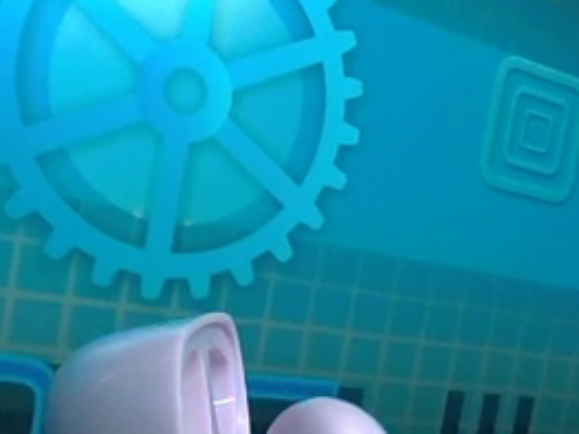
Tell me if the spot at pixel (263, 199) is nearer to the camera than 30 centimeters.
Nope.
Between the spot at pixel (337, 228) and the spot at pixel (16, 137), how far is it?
Around 24.9 centimeters.
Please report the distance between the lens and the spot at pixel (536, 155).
Around 76.9 centimeters.
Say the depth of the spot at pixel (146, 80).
Around 59.8 centimeters.
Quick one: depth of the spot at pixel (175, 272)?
Around 61.6 centimeters.
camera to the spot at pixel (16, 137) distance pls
Around 56.0 centimeters.
